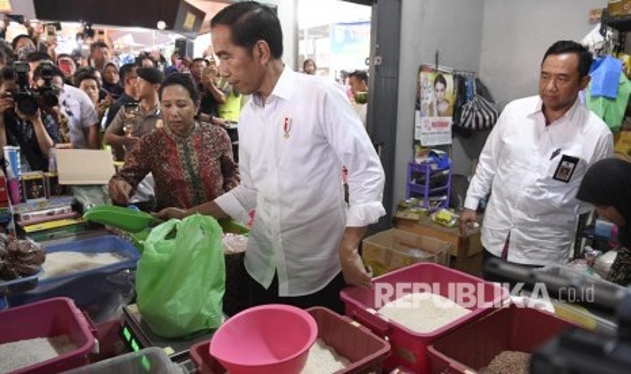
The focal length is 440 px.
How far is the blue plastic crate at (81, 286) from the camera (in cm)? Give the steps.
Edge pixels: (10, 295), (134, 295)
True span ≈ 36.0 cm
Apparent span = 134 - 10 = 124 px
Depth = focal length × true span / apparent span = 440 × 36.0 / 124 = 127.7 cm
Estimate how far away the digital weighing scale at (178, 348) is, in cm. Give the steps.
Edge pixels: (122, 308), (207, 338)
True span ≈ 23.5 cm
Apparent span = √((207 - 122)² + (338 - 308)²) = 90 px
Depth = focal length × true span / apparent span = 440 × 23.5 / 90 = 114.9 cm
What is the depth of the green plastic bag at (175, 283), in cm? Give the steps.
Edge pixels: (180, 219), (180, 337)
True span ≈ 29.4 cm
Apparent span = 337 - 219 = 118 px
Depth = focal length × true span / apparent span = 440 × 29.4 / 118 = 109.6 cm
